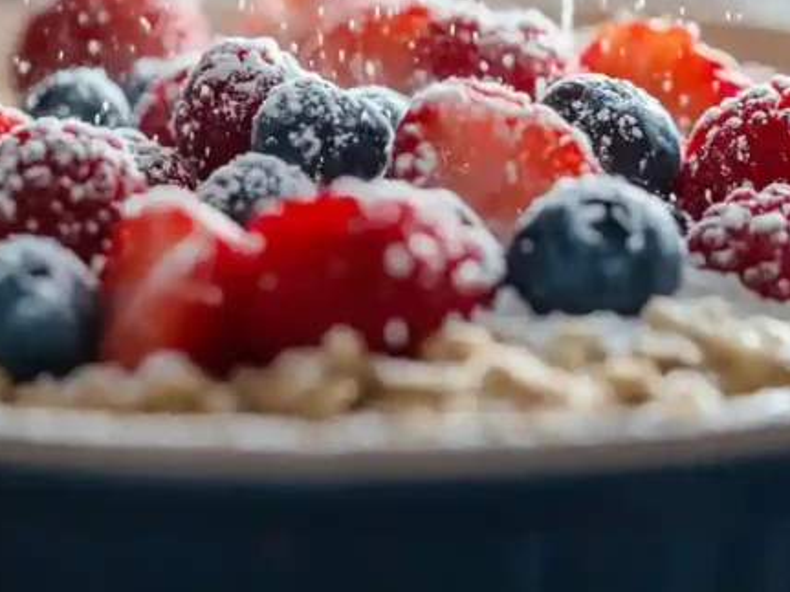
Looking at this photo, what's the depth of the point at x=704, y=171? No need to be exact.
37 centimeters or so.
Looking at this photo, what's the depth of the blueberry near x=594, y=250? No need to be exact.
32 centimeters or so.
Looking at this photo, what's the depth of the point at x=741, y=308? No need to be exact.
33 centimeters or so.
